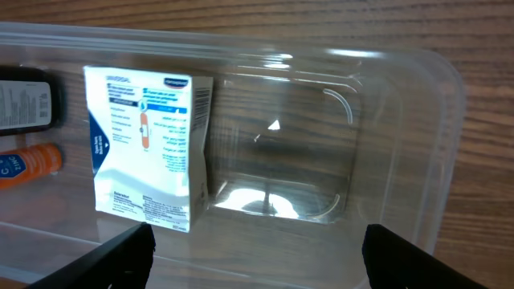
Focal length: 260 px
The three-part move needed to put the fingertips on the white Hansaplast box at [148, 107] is 7 centimetres left, 2 centimetres up and 9 centimetres forward.
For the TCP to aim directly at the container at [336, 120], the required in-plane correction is 6 centimetres right and 1 centimetre up.
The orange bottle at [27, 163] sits 22 centimetres from the gripper's fingertips.
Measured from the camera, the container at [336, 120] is 19 centimetres away.
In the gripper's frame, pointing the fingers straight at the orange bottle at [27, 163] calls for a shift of 19 centimetres left and 3 centimetres down.
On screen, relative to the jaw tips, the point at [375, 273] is lower.
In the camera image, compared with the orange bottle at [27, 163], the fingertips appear lower.
